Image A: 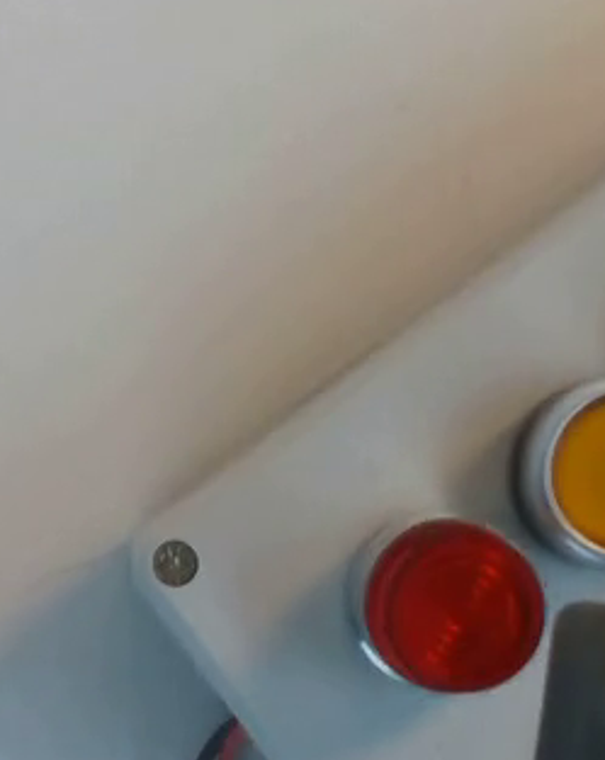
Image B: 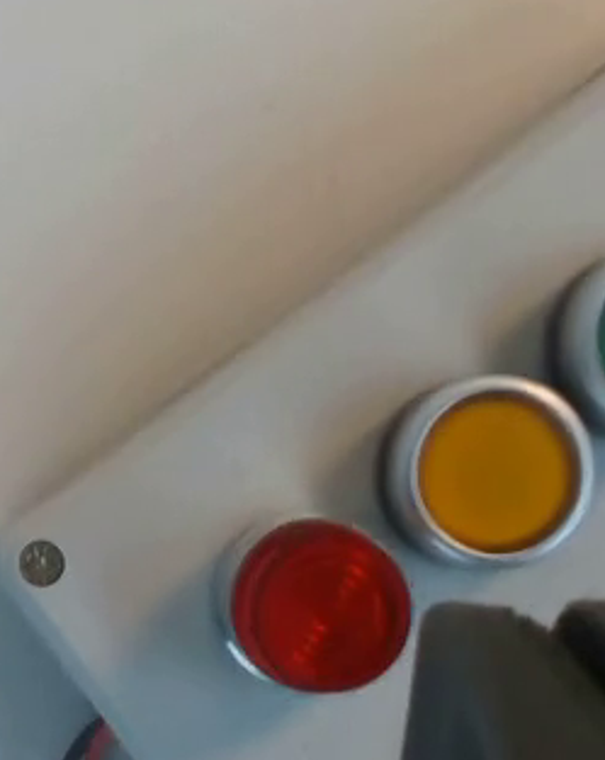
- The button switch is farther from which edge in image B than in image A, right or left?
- right
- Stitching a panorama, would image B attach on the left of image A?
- no
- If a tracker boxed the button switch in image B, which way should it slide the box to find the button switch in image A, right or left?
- right
